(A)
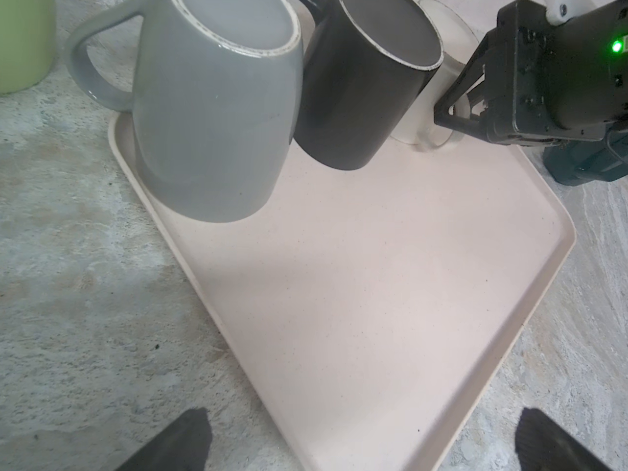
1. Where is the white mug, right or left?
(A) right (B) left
(A) right
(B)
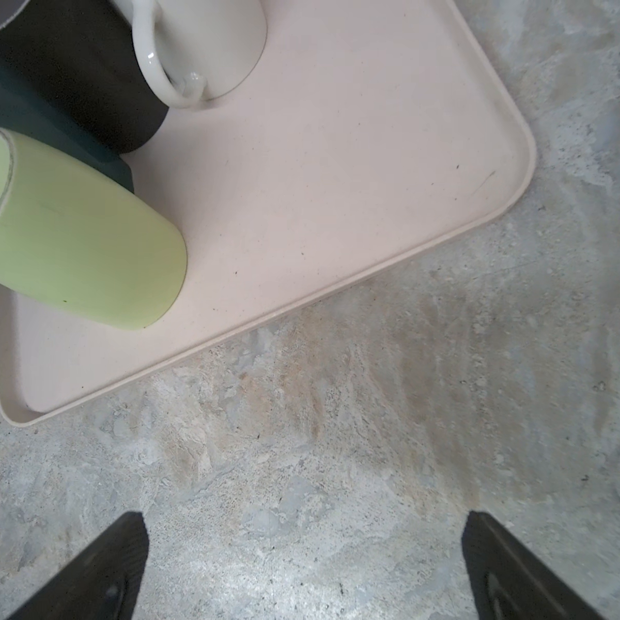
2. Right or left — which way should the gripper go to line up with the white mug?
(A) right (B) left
(B) left
